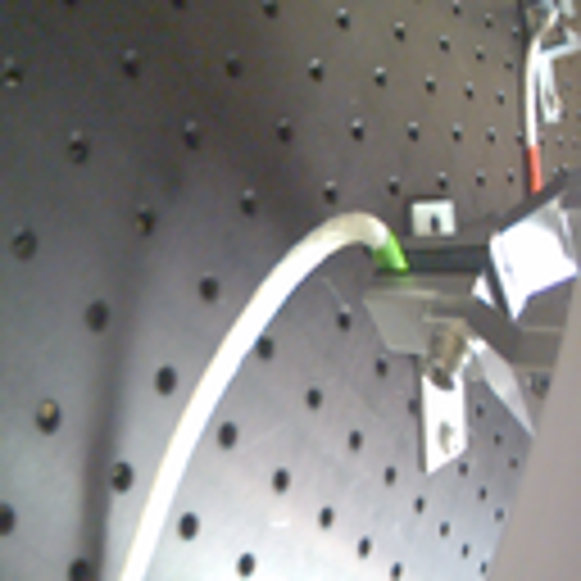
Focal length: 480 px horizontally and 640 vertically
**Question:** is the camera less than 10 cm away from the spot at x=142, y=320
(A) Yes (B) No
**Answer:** (B)

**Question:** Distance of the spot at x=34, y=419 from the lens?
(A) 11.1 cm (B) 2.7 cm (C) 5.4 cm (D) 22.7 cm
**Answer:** (A)

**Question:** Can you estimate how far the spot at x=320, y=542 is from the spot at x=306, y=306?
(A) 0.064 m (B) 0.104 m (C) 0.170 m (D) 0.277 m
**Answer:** (A)

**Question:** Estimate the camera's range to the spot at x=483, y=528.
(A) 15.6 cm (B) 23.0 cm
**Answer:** (B)

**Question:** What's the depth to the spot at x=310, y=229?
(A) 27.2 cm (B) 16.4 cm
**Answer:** (B)

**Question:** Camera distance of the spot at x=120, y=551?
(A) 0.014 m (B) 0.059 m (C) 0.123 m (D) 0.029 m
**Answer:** (C)

